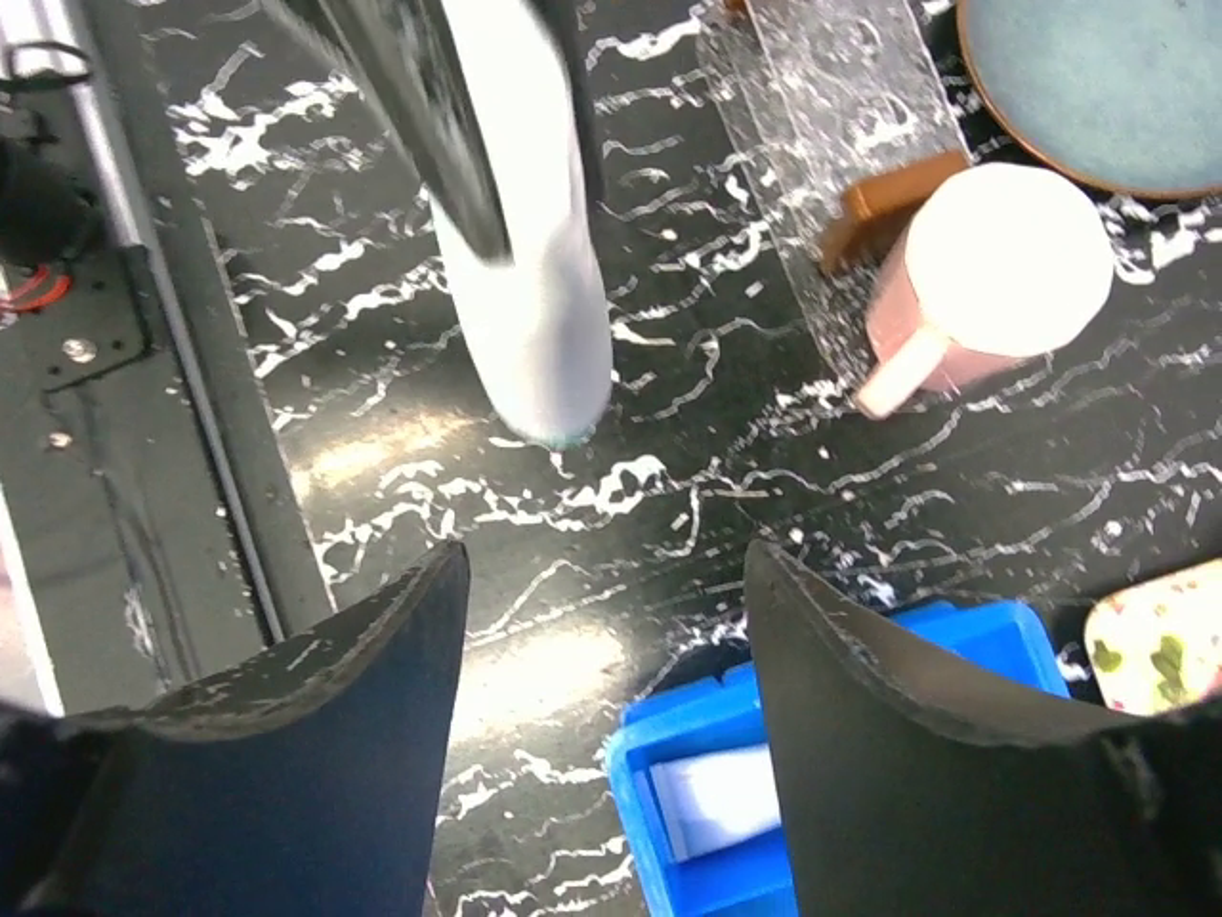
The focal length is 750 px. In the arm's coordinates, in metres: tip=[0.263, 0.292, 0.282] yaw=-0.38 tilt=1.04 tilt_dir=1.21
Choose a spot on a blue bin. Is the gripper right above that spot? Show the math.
Blue bin: pixel (701, 717)
Where the gripper would land: (633, 584)
Offset right in the image: about 0.031 m
Offset up in the image: about -0.059 m
Image right, in the arm's axes = (cos(yaw), sin(yaw)) = (cos(-0.38), sin(-0.38)) = (0.929, -0.371)
Image up, in the arm's axes = (-sin(yaw), cos(yaw)) = (0.371, 0.929)
Move = offset right * image right + offset up * image up = 0.031 * (0.929, -0.371) + (-0.059) * (0.371, 0.929) = (0.007, -0.066) m
Target = tip + move = (0.263, 0.292) + (0.007, -0.066) = (0.270, 0.226) m
Distance to move = sqrt(0.007^2 + (-0.066)^2) = 0.066 m
Lined up (within 0.02 m)? 0.066 >= 0.02, so no
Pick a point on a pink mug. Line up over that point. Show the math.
Pink mug: pixel (999, 272)
Where the gripper would land: (633, 584)
Offset right in the image: about 0.157 m
Offset up in the image: about 0.125 m
Image right, in the arm's axes = (cos(yaw), sin(yaw)) = (cos(-0.38), sin(-0.38)) = (0.929, -0.371)
Image up, in the arm's axes = (-sin(yaw), cos(yaw)) = (0.371, 0.929)
Move = offset right * image right + offset up * image up = 0.157 * (0.929, -0.371) + 0.125 * (0.371, 0.929) = (0.192, 0.058) m
Target = tip + move = (0.263, 0.292) + (0.192, 0.058) = (0.455, 0.350) m
Distance to move = sqrt(0.192^2 + 0.058^2) = 0.201 m
Lined up to begin with (within 0.02 m)? 0.201 >= 0.02, so no
